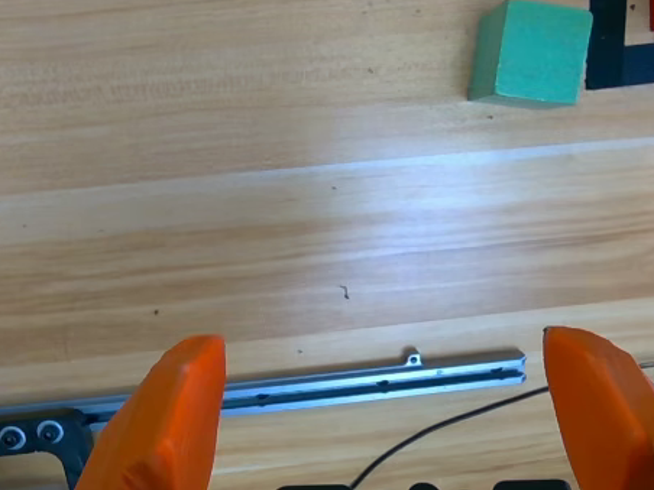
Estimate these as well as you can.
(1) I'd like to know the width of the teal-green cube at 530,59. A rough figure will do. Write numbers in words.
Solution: Five centimetres.
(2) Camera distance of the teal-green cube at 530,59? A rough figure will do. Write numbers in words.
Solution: Twenty-five centimetres.
